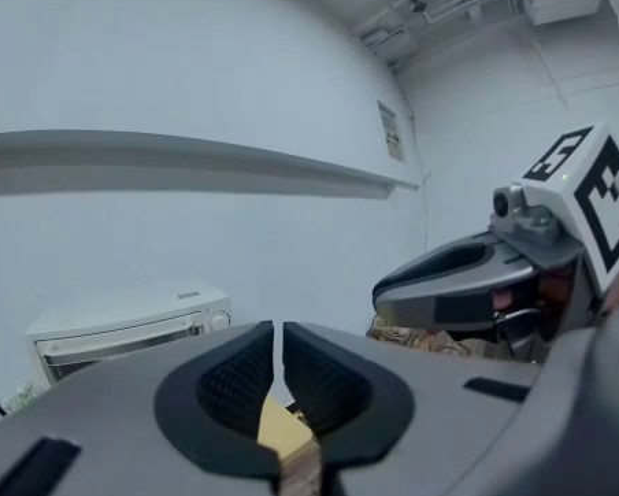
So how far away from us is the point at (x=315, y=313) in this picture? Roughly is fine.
Approx. 127 cm

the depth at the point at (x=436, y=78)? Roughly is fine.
Approx. 194 cm

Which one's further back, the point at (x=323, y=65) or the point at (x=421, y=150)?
The point at (x=421, y=150)

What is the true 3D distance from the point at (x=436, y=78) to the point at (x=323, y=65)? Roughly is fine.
Approx. 193 cm

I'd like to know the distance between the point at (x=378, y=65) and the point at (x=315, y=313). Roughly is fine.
Approx. 271 cm

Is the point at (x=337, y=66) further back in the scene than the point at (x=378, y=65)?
No

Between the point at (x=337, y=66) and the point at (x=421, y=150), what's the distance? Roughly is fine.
Approx. 162 cm

